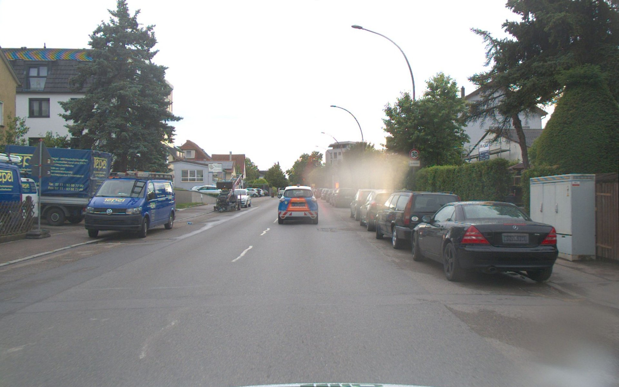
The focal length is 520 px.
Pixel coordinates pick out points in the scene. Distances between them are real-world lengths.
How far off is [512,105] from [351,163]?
165 feet

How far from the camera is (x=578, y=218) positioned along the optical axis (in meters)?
10.7

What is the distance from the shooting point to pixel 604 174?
10.5 metres

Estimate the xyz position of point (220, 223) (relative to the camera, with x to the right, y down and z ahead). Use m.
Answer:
(-4.09, 1.36, 22.55)

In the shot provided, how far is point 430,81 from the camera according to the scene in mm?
28353

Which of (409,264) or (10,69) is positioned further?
(10,69)

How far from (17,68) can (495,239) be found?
1619 inches

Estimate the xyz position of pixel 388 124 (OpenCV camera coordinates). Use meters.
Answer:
(4.23, -3.58, 29.77)

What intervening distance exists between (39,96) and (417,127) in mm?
27707

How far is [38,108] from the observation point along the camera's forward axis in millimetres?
38862

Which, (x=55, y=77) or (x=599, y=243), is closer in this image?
(x=599, y=243)

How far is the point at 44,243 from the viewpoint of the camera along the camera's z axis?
14334 mm

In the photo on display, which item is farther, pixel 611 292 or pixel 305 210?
pixel 305 210

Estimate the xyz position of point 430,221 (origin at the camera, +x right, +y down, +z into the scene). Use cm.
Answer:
(231, 58, 1036)

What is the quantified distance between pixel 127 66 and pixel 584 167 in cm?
2445

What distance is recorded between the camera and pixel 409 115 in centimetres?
2821

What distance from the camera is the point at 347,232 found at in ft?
55.3

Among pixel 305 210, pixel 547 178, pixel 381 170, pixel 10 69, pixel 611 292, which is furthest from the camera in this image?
pixel 381 170

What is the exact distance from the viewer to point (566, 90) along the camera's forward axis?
43.6 ft

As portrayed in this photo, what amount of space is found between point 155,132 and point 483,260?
24731mm

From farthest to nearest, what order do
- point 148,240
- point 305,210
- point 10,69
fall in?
point 10,69 → point 305,210 → point 148,240

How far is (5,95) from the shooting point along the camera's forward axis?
104 feet

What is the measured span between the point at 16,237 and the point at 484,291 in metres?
14.0
